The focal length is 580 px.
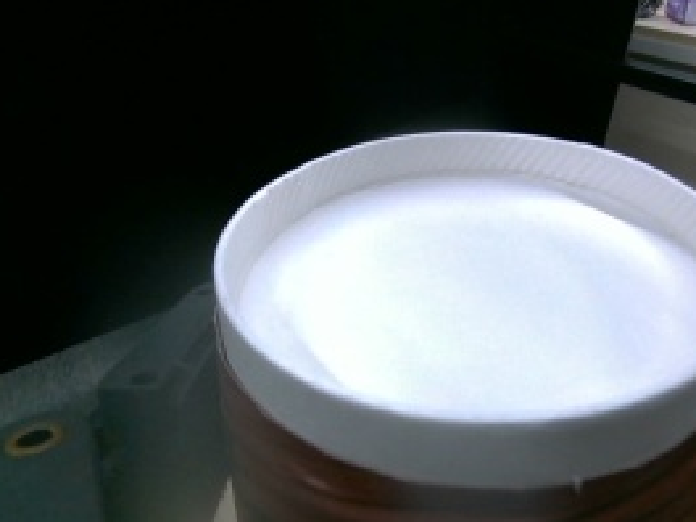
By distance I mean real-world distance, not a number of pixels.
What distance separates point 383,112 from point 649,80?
55.1 centimetres

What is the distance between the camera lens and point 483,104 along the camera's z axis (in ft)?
4.089

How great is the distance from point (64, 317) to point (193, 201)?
0.392 m

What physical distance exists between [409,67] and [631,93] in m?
0.748

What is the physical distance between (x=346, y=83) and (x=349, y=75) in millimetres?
18

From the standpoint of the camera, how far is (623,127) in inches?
62.67

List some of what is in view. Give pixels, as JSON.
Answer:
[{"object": "top cup", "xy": [483, 299]}]

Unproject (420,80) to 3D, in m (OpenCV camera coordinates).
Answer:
(0.157, -0.386, 1.221)

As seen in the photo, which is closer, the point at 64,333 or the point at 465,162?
the point at 465,162

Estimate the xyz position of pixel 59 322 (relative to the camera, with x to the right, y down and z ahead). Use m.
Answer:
(-0.643, 0.140, 1.353)

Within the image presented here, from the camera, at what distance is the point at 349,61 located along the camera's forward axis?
1.203m

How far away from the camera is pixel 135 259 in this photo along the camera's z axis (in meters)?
1.334

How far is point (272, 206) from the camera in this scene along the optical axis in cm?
8.8

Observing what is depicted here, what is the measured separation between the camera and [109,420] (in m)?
0.075

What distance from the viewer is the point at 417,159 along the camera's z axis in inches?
4.02

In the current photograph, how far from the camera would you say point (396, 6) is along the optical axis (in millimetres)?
1145

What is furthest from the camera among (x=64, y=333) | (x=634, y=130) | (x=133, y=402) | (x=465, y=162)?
(x=634, y=130)
